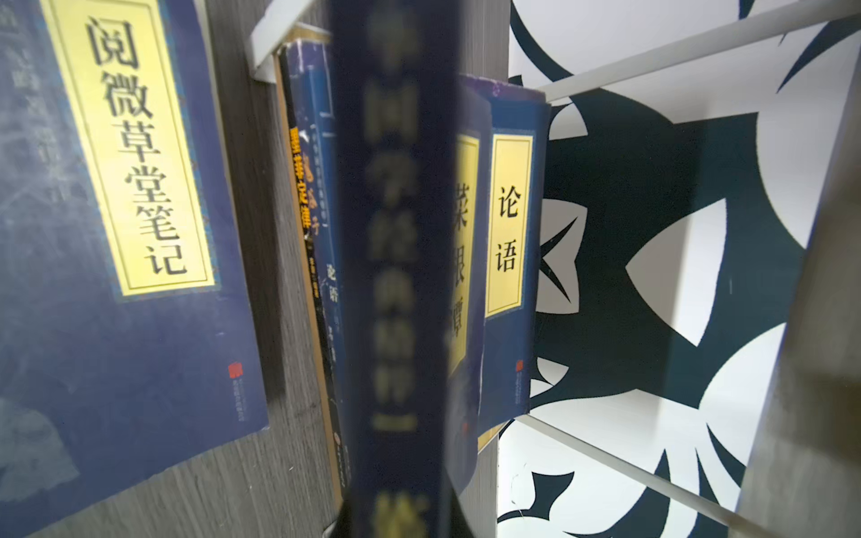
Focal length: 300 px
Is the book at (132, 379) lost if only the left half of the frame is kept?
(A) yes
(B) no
B
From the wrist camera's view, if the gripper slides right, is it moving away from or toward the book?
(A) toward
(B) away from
B
